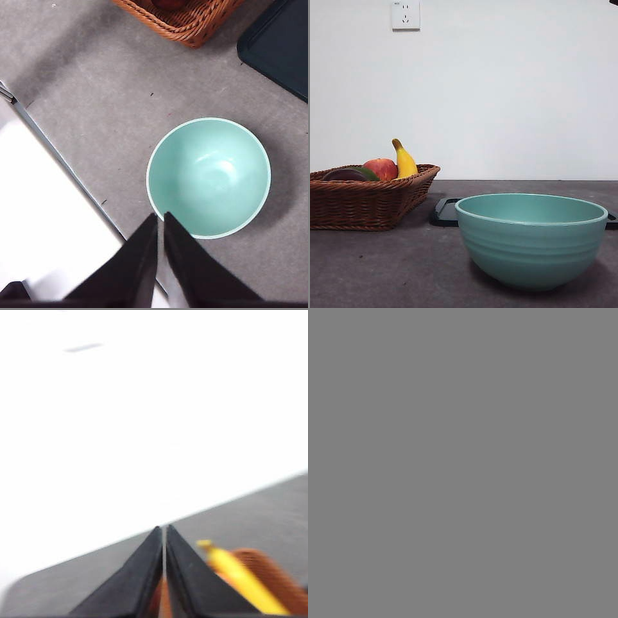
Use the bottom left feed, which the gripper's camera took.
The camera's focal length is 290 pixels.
How far apart, point to point, are the banana at pixel column 236, row 575 and the point at column 205, row 482?
[a] 60.2 centimeters
[b] 22.9 centimeters
[c] 97.7 centimeters
[d] 37.1 centimeters
d
Of the banana at pixel column 236, row 575 and the point at column 227, row 356, which has the smaller depth?
[a] the banana at pixel column 236, row 575
[b] the point at column 227, row 356
a
For the point at column 104, row 564 and the point at column 205, row 482, whose distance to the camera is larger?
[a] the point at column 205, row 482
[b] the point at column 104, row 564
a
